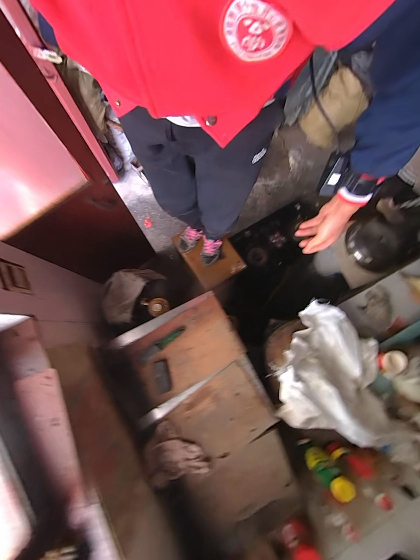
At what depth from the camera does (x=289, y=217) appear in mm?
1643

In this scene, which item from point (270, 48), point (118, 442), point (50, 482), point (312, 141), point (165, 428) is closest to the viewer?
point (270, 48)

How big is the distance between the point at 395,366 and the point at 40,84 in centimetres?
135.6

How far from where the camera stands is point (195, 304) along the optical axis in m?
0.90

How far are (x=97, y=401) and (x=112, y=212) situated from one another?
76.5cm

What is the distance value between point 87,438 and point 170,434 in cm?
29.4

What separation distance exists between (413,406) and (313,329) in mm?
434

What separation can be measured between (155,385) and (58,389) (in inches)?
12.71

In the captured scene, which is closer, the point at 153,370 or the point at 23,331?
the point at 23,331

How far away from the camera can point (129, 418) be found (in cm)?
79.4

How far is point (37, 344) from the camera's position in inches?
23.06

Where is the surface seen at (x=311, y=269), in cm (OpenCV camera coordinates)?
(77.6, -8.3, 168.8)

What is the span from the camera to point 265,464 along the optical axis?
78.3 centimetres

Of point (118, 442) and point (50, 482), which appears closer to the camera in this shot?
point (50, 482)

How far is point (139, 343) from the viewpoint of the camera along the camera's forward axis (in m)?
0.84

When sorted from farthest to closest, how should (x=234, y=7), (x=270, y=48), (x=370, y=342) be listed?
(x=370, y=342)
(x=270, y=48)
(x=234, y=7)

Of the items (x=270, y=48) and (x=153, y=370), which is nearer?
(x=270, y=48)

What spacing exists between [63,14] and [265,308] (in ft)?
4.80

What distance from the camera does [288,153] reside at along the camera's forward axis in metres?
1.83

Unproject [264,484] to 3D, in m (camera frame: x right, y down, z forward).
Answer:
(0.189, 0.709, 0.768)

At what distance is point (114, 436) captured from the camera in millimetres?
680

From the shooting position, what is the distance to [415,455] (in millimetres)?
769

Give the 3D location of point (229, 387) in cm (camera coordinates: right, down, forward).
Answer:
(7.4, 39.9, 82.5)
